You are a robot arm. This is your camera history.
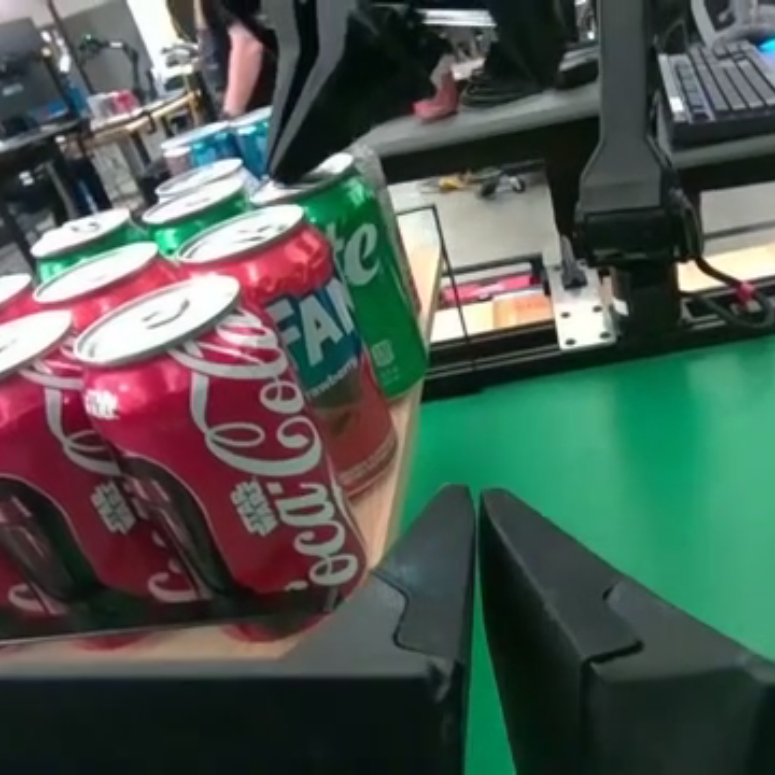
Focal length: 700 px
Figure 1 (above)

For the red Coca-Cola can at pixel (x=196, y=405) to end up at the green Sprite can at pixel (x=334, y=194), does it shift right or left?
Right
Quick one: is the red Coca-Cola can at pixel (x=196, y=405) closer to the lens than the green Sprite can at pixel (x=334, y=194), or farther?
Closer
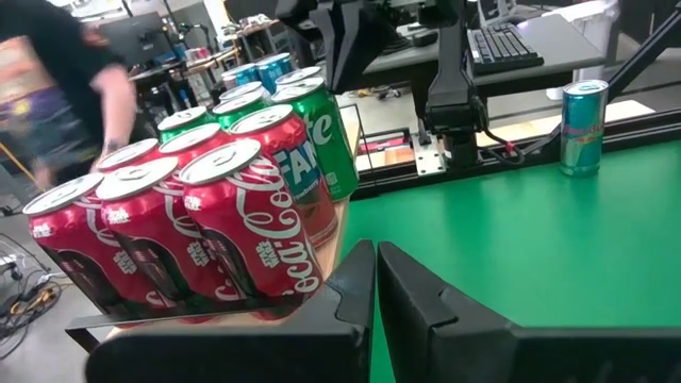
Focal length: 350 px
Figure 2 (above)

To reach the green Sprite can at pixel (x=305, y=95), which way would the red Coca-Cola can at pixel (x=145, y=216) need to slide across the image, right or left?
Right
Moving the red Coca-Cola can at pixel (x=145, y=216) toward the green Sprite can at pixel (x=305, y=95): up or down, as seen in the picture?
Up
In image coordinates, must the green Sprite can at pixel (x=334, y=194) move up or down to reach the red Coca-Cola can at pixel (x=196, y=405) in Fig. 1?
Down
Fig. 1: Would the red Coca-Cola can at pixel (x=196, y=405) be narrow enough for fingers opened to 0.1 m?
Yes
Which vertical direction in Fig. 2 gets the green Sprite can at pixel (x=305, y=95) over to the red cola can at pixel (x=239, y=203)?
Down
